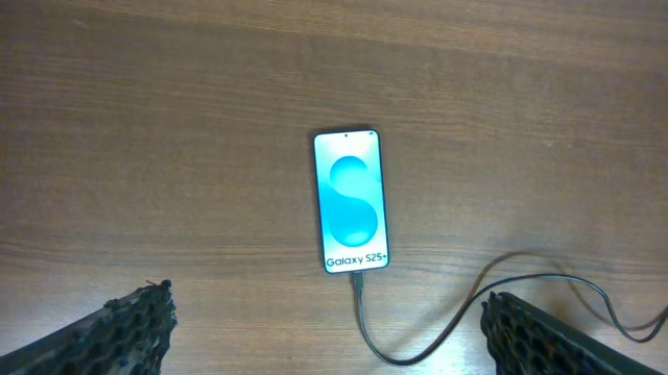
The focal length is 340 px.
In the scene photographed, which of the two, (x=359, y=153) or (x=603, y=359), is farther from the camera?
(x=359, y=153)

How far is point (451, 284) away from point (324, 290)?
0.15 metres

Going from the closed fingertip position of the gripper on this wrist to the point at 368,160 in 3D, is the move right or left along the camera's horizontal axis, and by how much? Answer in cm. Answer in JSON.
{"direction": "right", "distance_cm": 3.9}

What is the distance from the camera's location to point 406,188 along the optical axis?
0.40m

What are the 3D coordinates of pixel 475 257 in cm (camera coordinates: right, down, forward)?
(17.1, 8.5, 41.1)

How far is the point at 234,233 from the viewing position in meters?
0.38

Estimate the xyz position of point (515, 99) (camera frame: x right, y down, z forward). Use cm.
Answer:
(22.2, -10.9, 41.4)

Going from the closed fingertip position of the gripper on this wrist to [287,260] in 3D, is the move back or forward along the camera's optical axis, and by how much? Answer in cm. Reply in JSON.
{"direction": "forward", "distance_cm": 28.7}

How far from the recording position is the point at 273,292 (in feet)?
1.25

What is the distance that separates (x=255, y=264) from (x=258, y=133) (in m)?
0.14

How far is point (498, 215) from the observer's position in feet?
1.36

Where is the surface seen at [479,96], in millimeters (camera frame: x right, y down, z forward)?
(175, -111, 408)

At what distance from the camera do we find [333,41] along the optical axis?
38.5cm

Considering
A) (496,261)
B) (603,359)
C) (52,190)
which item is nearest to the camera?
(603,359)

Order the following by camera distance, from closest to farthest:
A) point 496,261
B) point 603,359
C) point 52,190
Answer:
point 603,359 < point 52,190 < point 496,261

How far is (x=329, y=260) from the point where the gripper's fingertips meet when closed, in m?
0.29

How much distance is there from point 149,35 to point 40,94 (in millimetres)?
126

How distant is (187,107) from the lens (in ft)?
1.20

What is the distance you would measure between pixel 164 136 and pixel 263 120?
107mm

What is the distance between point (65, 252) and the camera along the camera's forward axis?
13.90 inches

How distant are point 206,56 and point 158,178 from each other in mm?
142

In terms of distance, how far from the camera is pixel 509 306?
0.09 metres

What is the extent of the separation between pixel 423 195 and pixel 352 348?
19.8 cm

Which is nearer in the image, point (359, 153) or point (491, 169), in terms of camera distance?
point (359, 153)

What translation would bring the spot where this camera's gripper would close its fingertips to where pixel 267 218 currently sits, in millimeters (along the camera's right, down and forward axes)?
(-74, 0, 284)

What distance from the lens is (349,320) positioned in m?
0.39
